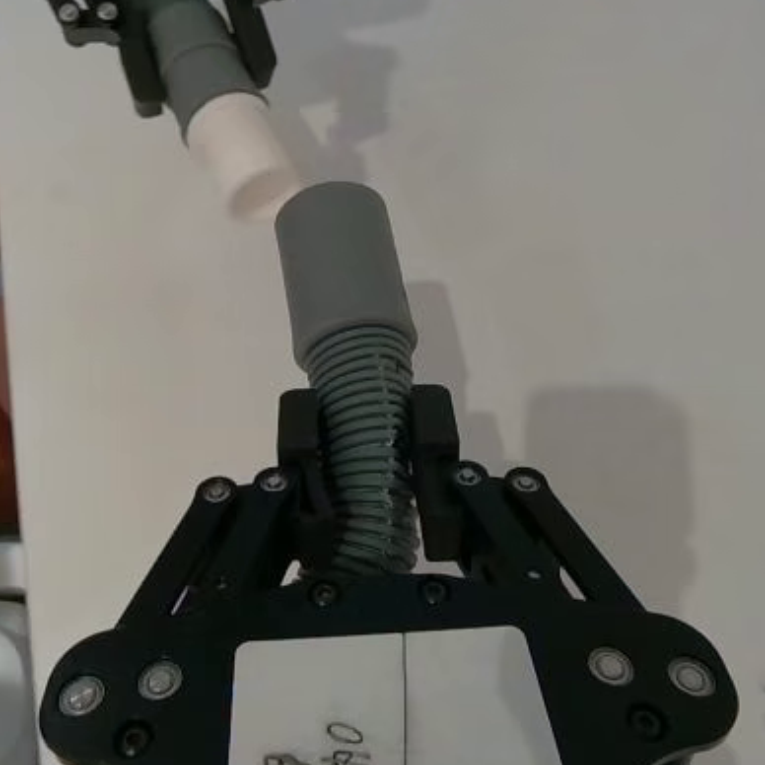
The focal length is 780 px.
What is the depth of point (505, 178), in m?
0.38
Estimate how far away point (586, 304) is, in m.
0.35
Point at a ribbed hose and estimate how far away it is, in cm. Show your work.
Position in the image: (359, 363)
Opposite edges: (324, 451), (407, 449)
Size in the image = sqrt((407 - 324)^2 + (451 - 449)^2) = 83 px
Physical size: about 1.8 cm
Depth = focal length * physical size / size in the image = 780 * 1.8 / 83 = 16.9 cm
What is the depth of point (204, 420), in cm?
31.1
